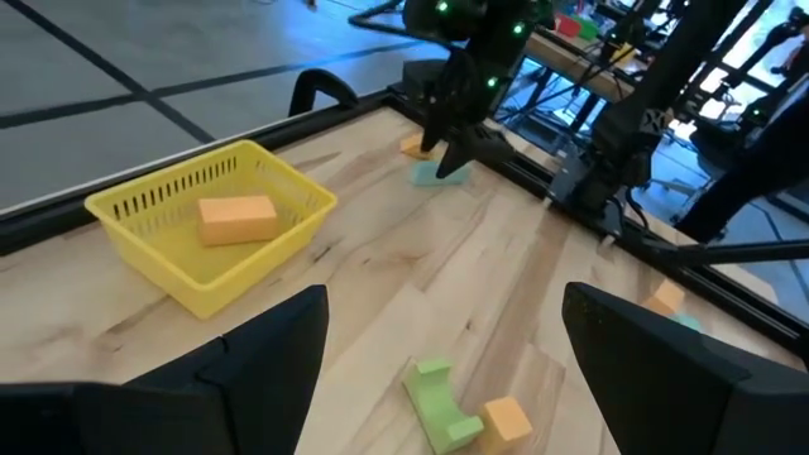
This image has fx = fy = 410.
**up/down in my cam frame to face the green block near x=450, y=427**
down

**From the wrist camera, does the green block near x=450, y=427 show up left or right of the gripper?**
right

**Give the straight-line distance between the orange block near x=237, y=219 and the tool tip.**
28.4 centimeters

**How far is the green block near x=450, y=427 from me, looking through this camera?**
28.1 centimeters

